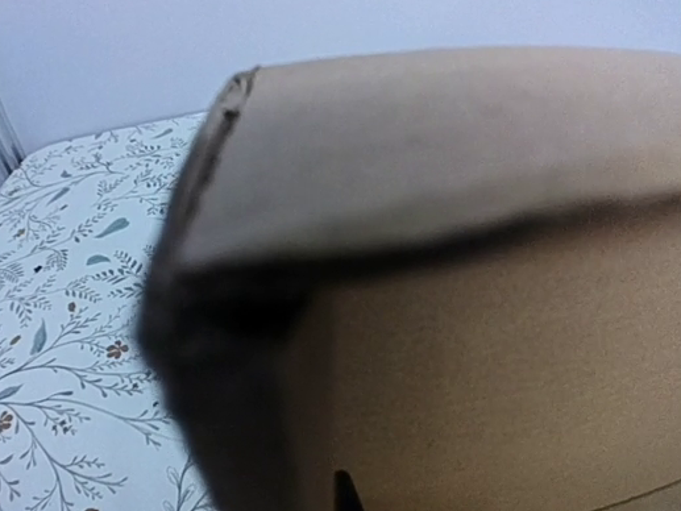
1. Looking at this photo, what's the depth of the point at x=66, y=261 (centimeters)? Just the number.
31.3
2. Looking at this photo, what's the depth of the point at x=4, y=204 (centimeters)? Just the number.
39.9
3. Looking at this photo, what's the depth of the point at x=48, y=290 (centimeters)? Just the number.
29.0
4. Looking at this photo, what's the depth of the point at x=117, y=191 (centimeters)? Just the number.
38.1
